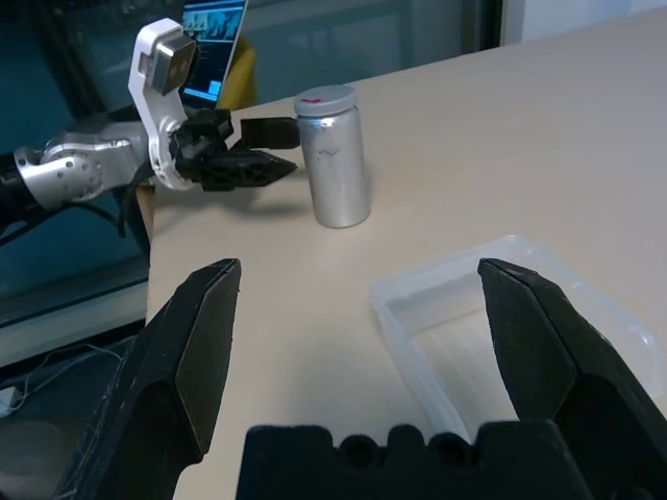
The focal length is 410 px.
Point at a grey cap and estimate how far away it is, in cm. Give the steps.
Pixel: (331, 99)
Endpoints: (295, 107), (355, 95)
Apparent size = √((355 - 295)² + (107 - 95)²) = 61 px
Physical size ≈ 4.9 cm
Distance from the camera = focal length × physical size / apparent size = 410 × 4.9 / 61 = 32.9 cm
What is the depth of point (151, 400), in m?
0.075
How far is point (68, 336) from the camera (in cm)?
137.4
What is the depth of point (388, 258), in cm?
33.6
